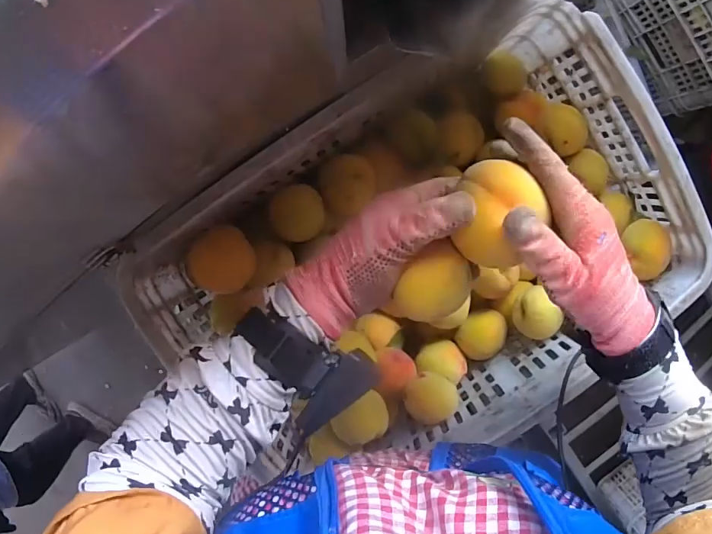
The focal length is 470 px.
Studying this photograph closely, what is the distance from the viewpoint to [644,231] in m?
0.45

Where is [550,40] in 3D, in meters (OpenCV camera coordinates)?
(0.216, -0.251, 0.445)

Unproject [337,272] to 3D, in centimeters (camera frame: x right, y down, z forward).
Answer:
(-1.2, 0.4, 31.0)

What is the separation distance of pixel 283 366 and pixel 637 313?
0.24 metres

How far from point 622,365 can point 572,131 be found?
303mm

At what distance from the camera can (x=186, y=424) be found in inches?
11.26

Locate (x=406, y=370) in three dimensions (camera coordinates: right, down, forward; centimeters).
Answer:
(5.7, 11.9, 52.7)

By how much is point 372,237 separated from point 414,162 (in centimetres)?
25.8

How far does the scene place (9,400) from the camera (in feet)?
4.03

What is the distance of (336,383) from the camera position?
33.7 cm

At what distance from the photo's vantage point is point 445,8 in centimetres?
29.7

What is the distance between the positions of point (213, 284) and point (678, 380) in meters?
0.46

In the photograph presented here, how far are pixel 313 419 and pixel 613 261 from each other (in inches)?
9.43

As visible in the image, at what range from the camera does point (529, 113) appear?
515 mm

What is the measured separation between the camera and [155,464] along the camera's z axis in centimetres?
27.6

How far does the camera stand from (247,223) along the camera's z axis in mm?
514

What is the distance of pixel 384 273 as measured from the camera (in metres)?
0.31
